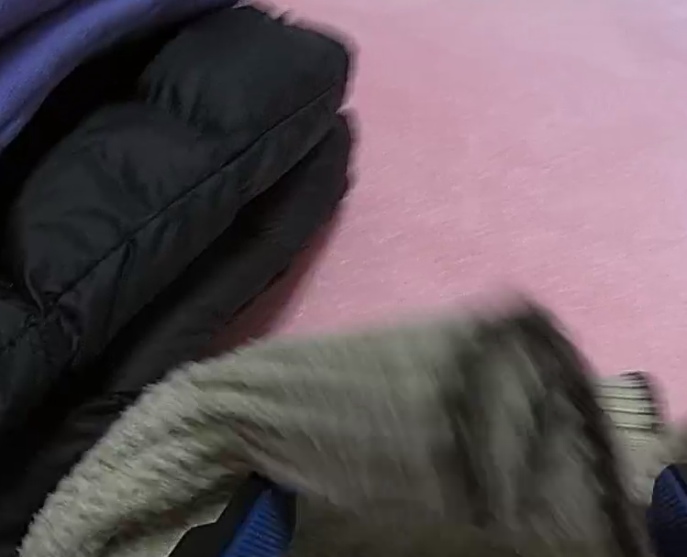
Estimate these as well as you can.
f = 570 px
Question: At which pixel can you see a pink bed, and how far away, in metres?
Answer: (608, 144), 0.333 m

